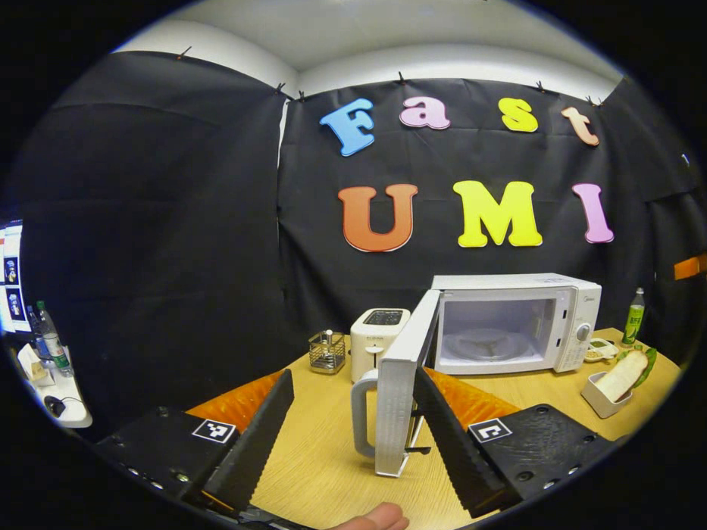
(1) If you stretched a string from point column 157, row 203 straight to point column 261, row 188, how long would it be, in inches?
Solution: Best guess: 17.0 in.
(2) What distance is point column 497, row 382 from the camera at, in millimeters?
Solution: Somewhere near 374 mm.
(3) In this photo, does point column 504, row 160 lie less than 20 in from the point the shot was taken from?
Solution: no
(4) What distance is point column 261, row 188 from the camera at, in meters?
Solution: Maybe 0.881 m.
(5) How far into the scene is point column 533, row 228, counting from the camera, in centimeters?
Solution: 70.8 cm or so.
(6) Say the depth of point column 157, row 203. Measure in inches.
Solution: It's roughly 21.6 in from the lens.
